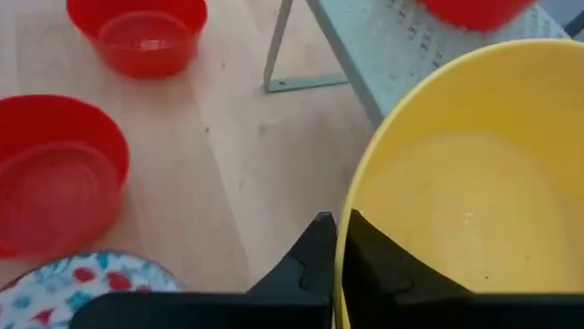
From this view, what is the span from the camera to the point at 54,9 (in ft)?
1.135

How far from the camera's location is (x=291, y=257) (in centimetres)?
7.3

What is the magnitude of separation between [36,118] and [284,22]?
0.662 feet

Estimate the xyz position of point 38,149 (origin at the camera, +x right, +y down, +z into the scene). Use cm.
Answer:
(-19.7, -1.2, 26.4)

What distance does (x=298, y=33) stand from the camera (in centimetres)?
40.9

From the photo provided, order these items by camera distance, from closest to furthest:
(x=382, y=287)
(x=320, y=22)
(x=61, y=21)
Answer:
(x=382, y=287) → (x=320, y=22) → (x=61, y=21)

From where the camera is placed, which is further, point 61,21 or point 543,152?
point 61,21

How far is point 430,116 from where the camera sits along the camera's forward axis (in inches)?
4.41

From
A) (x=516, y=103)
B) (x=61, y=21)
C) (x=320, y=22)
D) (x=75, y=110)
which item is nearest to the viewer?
(x=516, y=103)

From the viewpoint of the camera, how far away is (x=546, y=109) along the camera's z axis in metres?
0.116

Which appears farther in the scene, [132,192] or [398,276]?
[132,192]

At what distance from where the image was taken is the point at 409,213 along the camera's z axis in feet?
0.389

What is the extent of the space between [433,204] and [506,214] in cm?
3.1

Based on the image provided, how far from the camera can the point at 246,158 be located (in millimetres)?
305

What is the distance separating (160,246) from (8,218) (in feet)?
0.341

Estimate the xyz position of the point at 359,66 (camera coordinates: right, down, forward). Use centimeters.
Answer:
(3.9, -5.8, 19.7)

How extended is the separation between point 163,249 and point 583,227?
245 millimetres

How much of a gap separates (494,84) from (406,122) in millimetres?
35

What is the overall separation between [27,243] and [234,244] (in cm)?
14.0

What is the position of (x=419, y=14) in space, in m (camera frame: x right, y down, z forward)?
(0.092, -0.109, 0.241)

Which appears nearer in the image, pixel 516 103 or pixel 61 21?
pixel 516 103

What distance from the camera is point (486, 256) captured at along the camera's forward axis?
0.125 meters

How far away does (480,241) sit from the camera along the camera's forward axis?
125 millimetres
